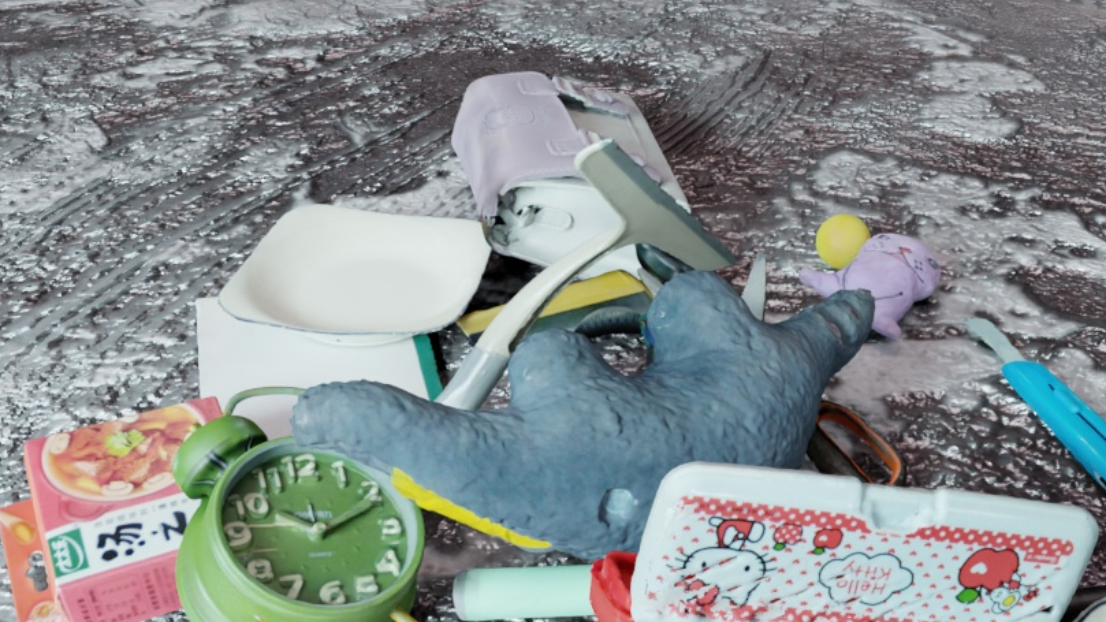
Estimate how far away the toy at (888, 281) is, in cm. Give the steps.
Edge pixels: (800, 270), (901, 337)
Real size across the line of sight: about 8.5 cm
Apparent size = sqrt((901 - 800)^2 + (337 - 270)^2) = 121 px
Focal length: about 1250 px
Distance from the camera = focal length * real size / apparent size = 1250 * 8.5 / 121 = 87.8 cm
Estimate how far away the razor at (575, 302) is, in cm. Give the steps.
Edge pixels: (471, 343), (678, 260)
Real size across the line of sight: about 15.1 cm
Apparent size = sqrt((678 - 471)^2 + (343 - 260)^2) = 223 px
Distance from the camera = focal length * real size / apparent size = 1250 * 15.1 / 223 = 84.6 cm
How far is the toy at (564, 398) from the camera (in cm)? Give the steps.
Edge pixels: (342, 454), (866, 291)
Real size across the line of sight: about 28.0 cm
Apparent size = sqrt((866 - 342)^2 + (454 - 291)^2) = 549 px
Distance from the camera = focal length * real size / apparent size = 1250 * 28.0 / 549 = 63.8 cm
